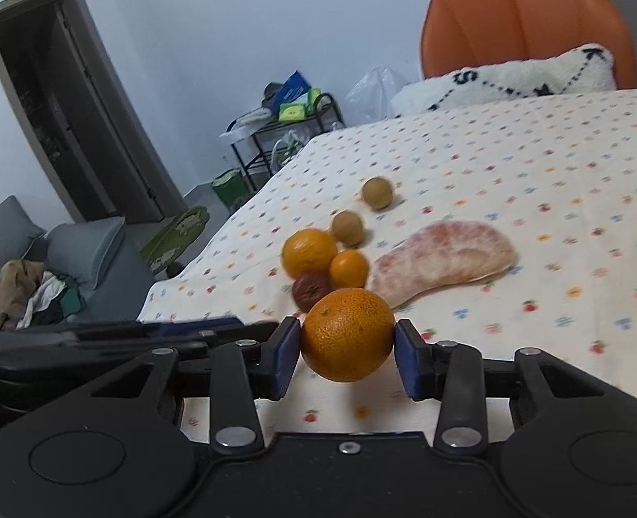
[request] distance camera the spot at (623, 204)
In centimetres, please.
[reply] 19.6 centimetres
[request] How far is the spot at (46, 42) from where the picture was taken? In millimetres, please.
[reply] 2170 millimetres
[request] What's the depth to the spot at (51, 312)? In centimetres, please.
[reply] 118.0 centimetres
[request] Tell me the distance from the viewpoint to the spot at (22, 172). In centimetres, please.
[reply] 172.6 centimetres
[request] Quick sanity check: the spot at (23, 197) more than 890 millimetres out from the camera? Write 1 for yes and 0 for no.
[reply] 1
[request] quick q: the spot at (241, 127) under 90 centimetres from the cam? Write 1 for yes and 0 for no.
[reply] 0
